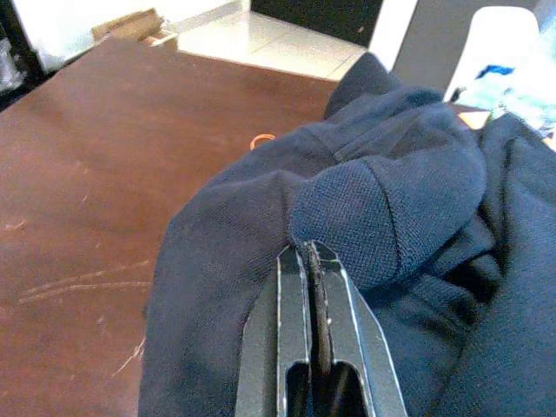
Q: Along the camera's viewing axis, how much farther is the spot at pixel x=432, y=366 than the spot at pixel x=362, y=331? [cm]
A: By about 2.6 centimetres.
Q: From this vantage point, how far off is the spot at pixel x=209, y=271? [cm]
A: The camera is 11.8 centimetres from the spot at pixel x=209, y=271.
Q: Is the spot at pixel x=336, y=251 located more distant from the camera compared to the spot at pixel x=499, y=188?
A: no
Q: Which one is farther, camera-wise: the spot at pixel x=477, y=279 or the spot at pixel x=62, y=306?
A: It would be the spot at pixel x=62, y=306.
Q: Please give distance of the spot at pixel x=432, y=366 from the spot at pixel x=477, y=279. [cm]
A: My estimate is 3.3 centimetres.
